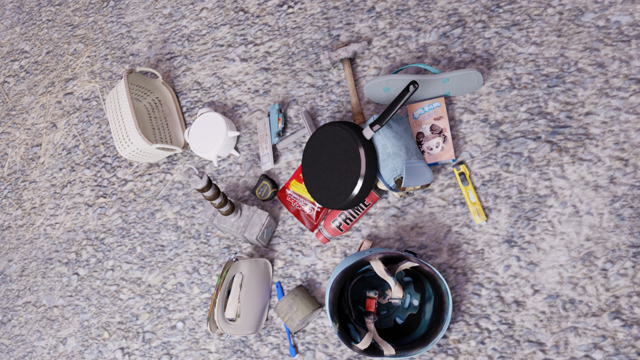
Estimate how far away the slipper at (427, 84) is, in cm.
107.2
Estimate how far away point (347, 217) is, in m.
1.054
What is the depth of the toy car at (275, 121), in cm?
119.4
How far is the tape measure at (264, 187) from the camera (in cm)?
117.8
